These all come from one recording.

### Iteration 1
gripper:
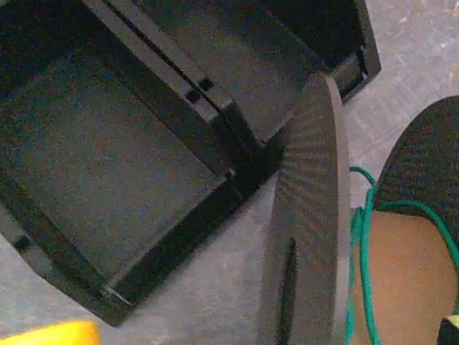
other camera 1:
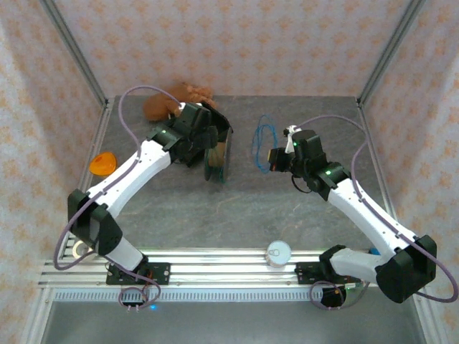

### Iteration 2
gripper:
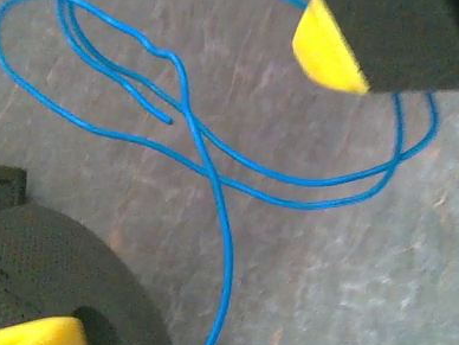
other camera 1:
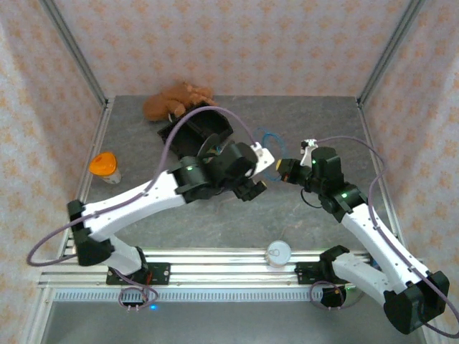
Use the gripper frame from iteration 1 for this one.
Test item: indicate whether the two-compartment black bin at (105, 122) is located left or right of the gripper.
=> left
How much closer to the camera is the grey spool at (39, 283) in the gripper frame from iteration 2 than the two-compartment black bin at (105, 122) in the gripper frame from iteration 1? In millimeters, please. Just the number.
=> 60
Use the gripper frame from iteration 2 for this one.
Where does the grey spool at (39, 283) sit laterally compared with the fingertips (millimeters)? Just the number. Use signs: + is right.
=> -131
